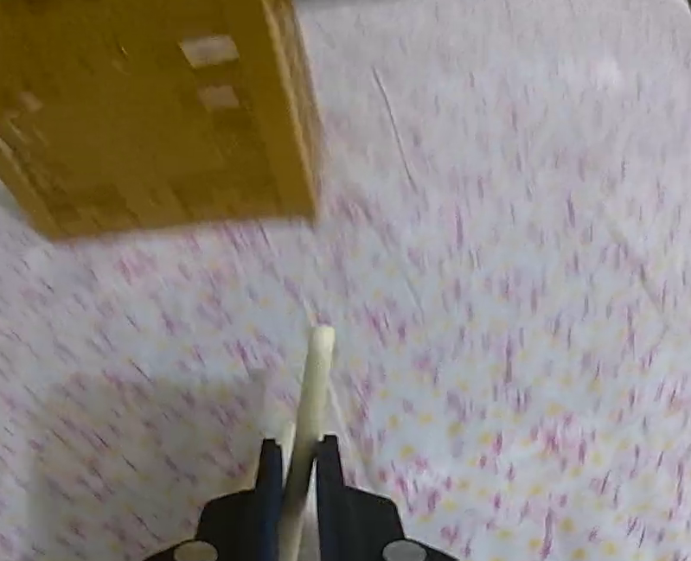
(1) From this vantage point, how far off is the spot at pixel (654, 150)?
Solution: Around 25.4 cm
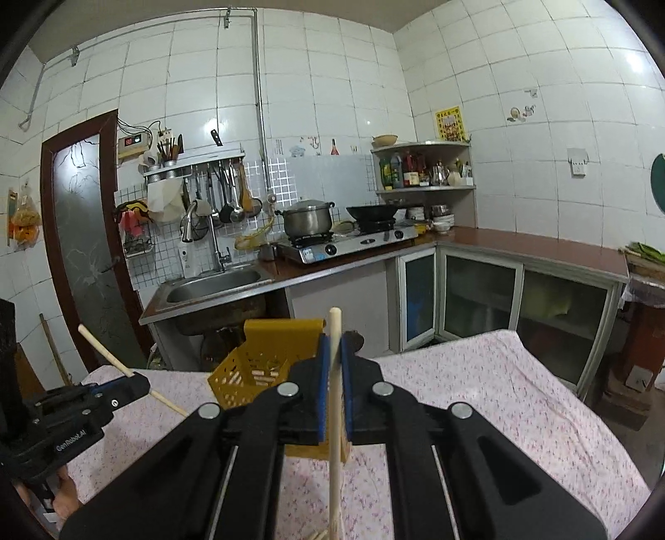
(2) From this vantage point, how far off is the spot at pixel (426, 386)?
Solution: Around 36.7 cm
